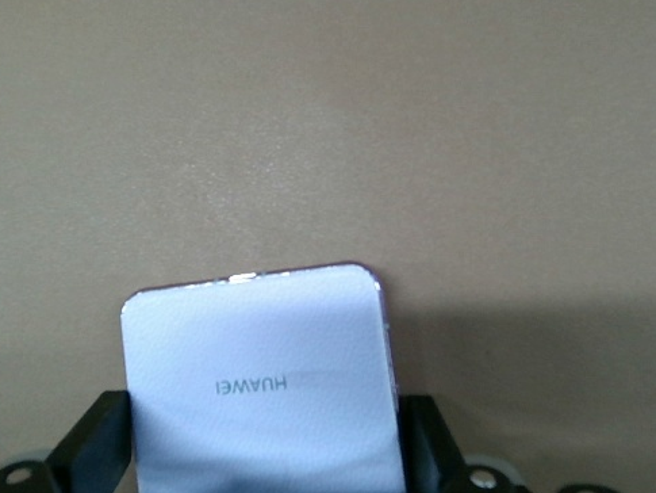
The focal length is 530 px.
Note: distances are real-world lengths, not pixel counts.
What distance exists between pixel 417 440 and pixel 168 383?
6.8 centimetres

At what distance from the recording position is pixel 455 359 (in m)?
0.153

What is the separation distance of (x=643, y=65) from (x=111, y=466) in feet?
0.607

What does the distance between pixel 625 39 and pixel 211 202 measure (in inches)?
5.21

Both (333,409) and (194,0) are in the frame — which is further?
(194,0)

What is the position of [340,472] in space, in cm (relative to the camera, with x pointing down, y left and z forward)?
(5.9, -0.3, 14.0)

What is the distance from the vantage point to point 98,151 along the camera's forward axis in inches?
6.51

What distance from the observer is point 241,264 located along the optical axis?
0.160 metres

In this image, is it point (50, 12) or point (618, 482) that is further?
point (50, 12)

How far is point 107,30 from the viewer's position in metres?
0.167

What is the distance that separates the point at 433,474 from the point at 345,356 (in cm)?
3.5

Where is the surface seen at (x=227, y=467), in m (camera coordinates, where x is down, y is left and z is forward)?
(0.059, 0.027, 0.142)

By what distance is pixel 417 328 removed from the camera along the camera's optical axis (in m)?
0.154

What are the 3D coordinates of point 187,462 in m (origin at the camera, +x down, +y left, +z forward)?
(0.058, 0.038, 0.143)

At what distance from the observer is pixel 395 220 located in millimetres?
156

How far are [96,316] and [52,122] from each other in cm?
6.6

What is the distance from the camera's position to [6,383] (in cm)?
16.5

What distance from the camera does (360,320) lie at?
14.1 centimetres

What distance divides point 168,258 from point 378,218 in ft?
0.216

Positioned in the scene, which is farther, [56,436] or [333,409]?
[56,436]

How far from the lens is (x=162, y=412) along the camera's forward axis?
0.144 meters
